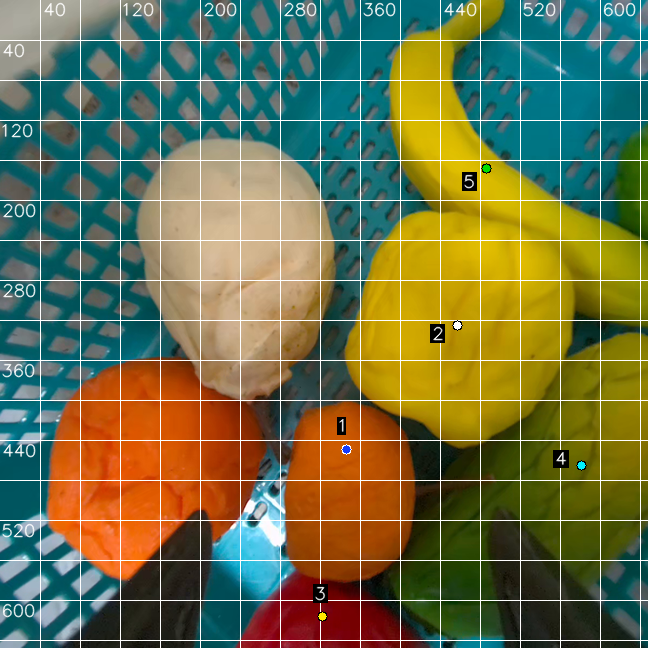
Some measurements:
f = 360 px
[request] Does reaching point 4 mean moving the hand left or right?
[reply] Right.
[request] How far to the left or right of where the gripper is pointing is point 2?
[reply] Right: 1.2 inches.
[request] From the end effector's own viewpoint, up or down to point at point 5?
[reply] Up.
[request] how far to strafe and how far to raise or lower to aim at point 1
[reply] Left: 0.0 inches; up: 0.2 inches.
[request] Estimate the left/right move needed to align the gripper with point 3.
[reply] Left: 0.3 inches.
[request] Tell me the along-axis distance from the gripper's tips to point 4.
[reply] 0.5 inches.
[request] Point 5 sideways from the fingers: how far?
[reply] Right: 2.0 inches.
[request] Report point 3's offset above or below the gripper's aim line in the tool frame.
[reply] Down: 1.4 inches.
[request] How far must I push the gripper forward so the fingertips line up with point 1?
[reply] 0.8 inches.
